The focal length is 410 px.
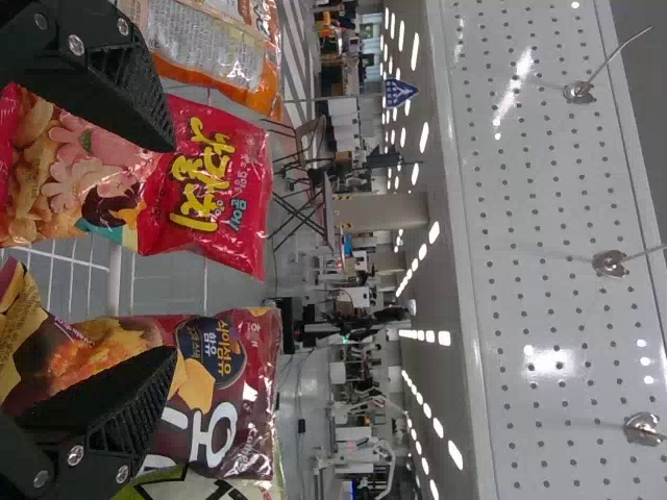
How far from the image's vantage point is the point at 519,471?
0.348m

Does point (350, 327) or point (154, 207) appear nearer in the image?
point (154, 207)

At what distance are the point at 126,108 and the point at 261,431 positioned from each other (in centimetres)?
31.4

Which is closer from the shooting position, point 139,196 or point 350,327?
point 139,196

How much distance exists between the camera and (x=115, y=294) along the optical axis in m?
0.411

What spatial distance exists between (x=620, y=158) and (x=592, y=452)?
0.273 meters

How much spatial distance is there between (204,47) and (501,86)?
0.298 meters

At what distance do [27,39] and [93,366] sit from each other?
23.6 cm

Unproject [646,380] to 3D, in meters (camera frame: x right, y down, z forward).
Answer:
(0.269, 0.117, 0.355)

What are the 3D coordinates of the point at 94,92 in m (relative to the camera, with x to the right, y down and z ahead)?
(-0.071, -0.045, 0.118)

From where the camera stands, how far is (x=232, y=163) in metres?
0.386

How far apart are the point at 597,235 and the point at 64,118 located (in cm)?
46.1

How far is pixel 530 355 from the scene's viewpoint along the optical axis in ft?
1.201

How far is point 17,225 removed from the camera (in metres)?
0.282

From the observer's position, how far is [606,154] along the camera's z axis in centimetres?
39.8

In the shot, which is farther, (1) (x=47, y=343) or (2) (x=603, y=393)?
(2) (x=603, y=393)

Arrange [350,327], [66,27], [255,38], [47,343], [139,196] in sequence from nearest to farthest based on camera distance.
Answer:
1. [66,27]
2. [47,343]
3. [139,196]
4. [255,38]
5. [350,327]

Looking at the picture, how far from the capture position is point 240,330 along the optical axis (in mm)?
377

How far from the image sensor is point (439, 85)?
0.425 meters

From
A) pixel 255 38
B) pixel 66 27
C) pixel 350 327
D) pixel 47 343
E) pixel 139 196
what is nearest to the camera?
pixel 66 27

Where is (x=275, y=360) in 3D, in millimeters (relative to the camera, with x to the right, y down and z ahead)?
(-62, 112, 405)

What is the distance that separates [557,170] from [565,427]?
0.780 ft

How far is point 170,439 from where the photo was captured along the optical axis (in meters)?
0.293
